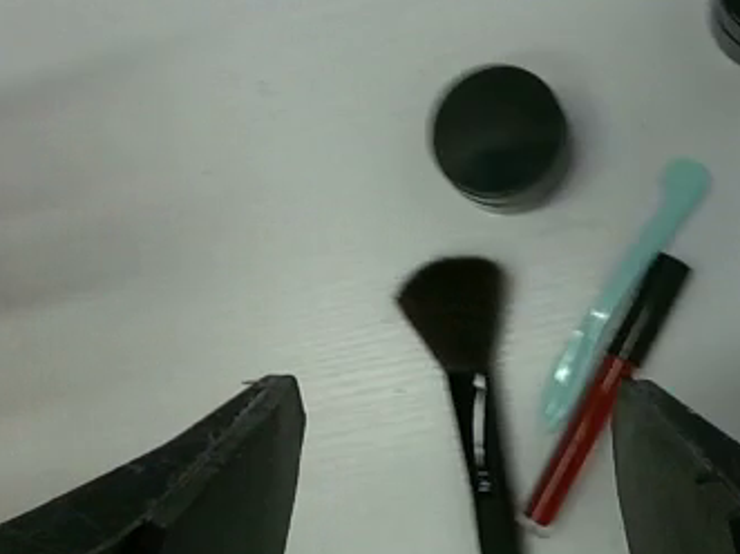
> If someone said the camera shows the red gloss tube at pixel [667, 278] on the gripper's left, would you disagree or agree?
disagree
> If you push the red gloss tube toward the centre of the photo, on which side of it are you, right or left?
right
